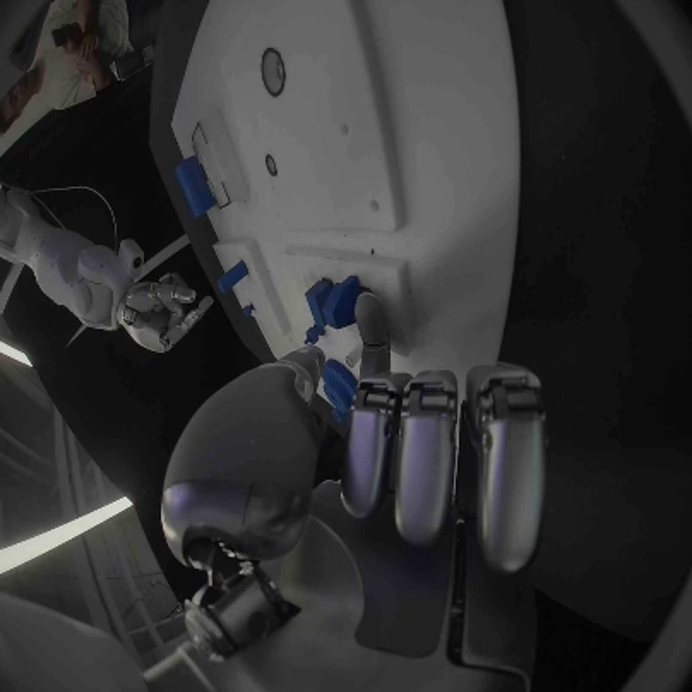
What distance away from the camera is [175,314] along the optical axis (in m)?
0.317

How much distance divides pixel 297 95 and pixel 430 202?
76 millimetres

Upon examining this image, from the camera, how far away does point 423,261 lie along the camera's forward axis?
4.18 inches

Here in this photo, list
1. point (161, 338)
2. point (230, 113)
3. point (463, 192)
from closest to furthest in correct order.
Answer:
point (463, 192) → point (230, 113) → point (161, 338)

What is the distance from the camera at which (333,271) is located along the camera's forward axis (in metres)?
0.150

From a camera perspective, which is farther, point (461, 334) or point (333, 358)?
point (333, 358)

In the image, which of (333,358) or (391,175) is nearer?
(391,175)

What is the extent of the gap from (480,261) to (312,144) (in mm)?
90

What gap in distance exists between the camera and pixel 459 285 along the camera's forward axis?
9.8 centimetres

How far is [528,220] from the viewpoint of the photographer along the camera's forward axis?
6.6 cm

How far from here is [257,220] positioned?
0.670 feet

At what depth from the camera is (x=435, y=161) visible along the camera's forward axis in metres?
0.076

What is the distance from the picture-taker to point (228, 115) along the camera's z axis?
0.142 meters

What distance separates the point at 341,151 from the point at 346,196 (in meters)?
0.018

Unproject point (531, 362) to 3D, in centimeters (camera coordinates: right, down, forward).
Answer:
(8.9, 0.6, 9.2)

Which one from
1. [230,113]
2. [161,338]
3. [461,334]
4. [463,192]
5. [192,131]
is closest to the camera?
[463,192]

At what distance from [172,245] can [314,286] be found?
1.565 meters

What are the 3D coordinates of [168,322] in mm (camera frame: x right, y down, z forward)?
(-285, -31, 312)

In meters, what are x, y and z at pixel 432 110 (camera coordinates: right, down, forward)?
(0.032, -0.068, 0.065)

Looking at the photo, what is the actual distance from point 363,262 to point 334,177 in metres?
0.040

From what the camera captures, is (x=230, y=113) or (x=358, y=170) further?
(x=230, y=113)

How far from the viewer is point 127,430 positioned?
3.166ft

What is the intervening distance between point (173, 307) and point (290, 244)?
256 millimetres
